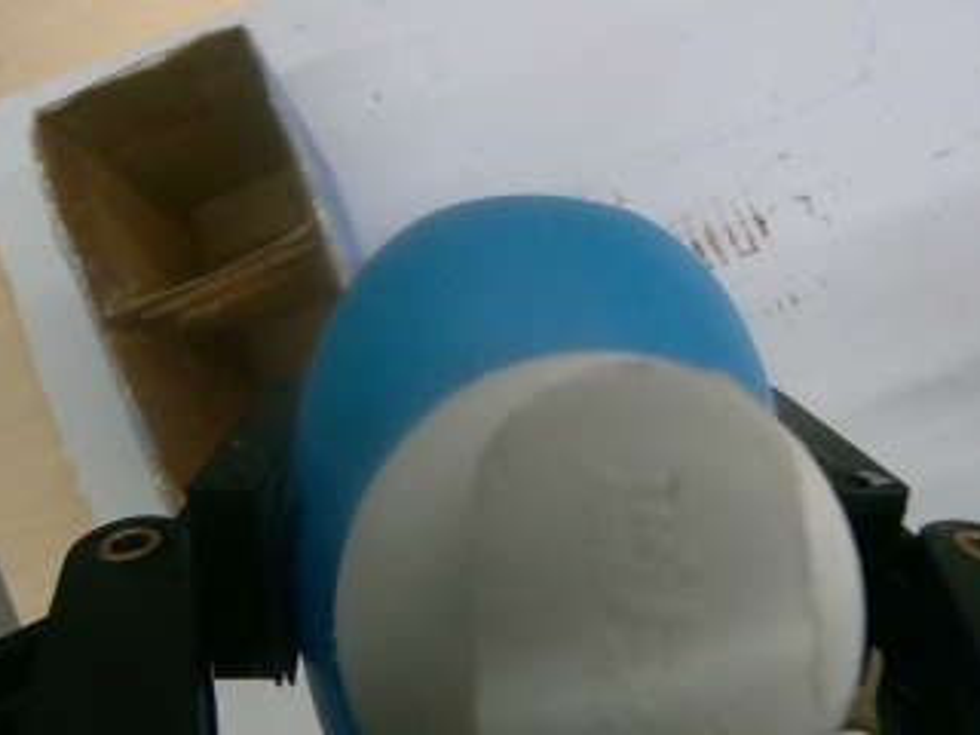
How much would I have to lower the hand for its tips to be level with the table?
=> 13.1 inches
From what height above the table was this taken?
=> 17.5 inches
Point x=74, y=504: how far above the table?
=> 0.0 inches
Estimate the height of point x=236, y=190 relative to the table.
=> 0.6 inches
